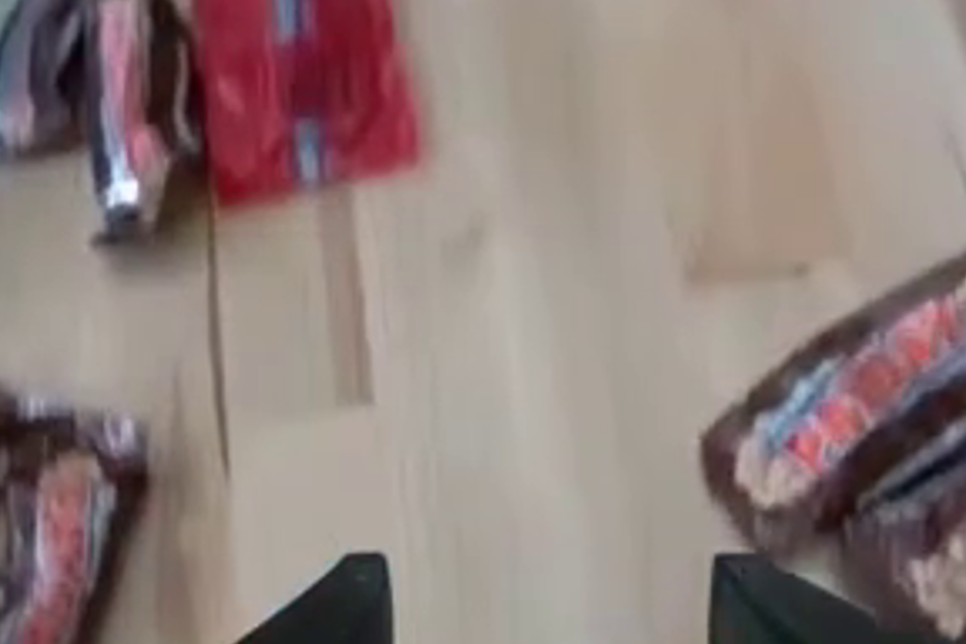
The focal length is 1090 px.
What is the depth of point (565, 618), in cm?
26.8
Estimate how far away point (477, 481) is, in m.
0.285
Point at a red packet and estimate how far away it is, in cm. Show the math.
Position in the image: (293, 1)
Endpoints: (202, 66), (394, 31)
Size in pixels = √((394 − 202)² + (66 − 31)²) = 195 px
True size ≈ 6.1 cm
Depth = focal length × true size / size in pixels = 1090 × 6.1 / 195 = 34.1 cm
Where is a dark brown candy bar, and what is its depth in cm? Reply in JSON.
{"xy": [957, 551], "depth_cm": 23.1}
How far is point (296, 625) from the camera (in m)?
0.087
